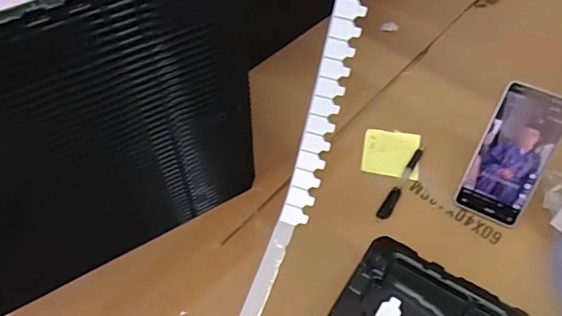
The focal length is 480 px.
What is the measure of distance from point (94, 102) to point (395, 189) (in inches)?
14.82

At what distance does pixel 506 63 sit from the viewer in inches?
30.00

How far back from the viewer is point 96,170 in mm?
597

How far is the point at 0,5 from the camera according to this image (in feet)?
1.134

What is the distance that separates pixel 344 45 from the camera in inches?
18.28

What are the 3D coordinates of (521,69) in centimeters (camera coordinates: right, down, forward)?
(37.4, -13.7, 75.1)

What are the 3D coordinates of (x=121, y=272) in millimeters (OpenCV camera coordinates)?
(-177, 126, 535)

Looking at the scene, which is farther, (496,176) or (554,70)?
(554,70)

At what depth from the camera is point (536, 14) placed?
0.819 meters

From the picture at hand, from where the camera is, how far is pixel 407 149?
65.5 cm

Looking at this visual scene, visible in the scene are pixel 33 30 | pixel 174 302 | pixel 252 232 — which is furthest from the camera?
pixel 252 232

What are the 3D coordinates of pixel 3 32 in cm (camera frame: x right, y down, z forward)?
(-18.4, -8.3, 32.0)

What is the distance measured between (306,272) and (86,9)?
13.99 inches

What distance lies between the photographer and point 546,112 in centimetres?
54.4

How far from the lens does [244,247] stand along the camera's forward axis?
57.7cm

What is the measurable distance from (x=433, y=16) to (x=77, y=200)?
0.641 meters

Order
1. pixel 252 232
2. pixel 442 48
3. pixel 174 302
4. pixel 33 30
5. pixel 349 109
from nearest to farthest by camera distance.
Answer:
pixel 33 30 < pixel 174 302 < pixel 252 232 < pixel 349 109 < pixel 442 48

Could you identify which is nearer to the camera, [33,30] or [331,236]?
[33,30]

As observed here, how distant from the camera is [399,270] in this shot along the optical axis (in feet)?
1.541

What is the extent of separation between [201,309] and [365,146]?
0.303 m

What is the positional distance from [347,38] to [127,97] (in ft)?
0.863

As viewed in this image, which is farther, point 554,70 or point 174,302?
point 554,70

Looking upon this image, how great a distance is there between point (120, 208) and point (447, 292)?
0.425m
